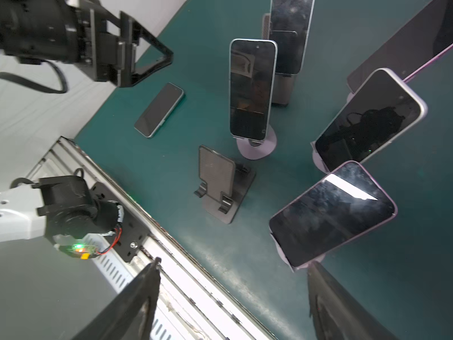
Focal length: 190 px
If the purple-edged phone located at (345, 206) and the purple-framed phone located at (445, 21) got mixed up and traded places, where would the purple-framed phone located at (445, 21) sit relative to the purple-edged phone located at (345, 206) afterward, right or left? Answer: left
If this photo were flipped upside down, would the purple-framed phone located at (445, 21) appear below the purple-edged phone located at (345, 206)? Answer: yes
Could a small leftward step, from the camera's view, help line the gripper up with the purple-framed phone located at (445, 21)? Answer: no
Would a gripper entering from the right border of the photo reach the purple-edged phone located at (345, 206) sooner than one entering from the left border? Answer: yes
